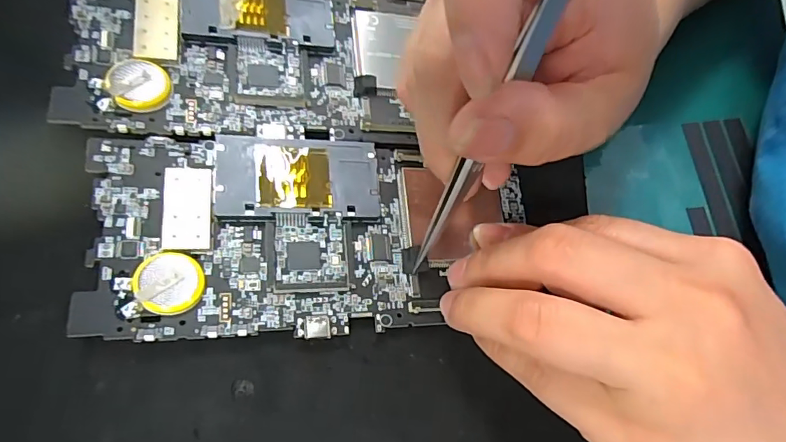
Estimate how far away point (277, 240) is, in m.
0.17
